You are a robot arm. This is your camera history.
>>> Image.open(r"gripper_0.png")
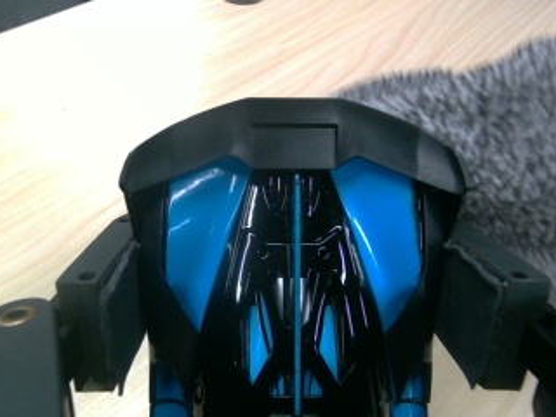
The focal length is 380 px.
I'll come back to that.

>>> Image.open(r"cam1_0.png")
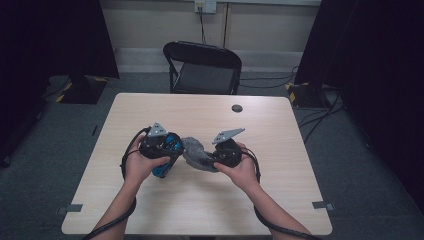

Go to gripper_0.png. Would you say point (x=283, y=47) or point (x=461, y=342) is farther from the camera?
point (x=283, y=47)
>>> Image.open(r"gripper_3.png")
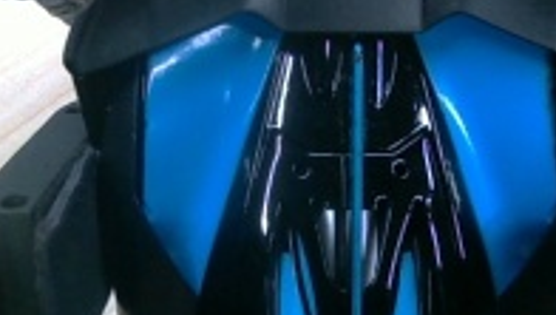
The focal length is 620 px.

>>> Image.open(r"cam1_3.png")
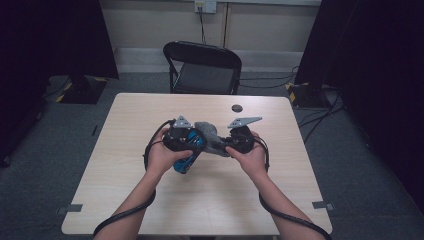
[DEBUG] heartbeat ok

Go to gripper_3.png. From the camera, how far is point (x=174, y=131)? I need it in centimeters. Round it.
8
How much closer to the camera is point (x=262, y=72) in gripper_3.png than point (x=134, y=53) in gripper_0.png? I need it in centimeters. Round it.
24
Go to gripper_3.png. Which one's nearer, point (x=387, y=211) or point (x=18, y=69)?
point (x=387, y=211)
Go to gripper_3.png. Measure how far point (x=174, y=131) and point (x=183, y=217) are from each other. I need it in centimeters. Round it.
1
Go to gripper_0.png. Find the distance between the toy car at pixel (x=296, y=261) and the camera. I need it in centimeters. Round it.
7
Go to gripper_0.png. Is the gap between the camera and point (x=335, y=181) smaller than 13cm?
yes
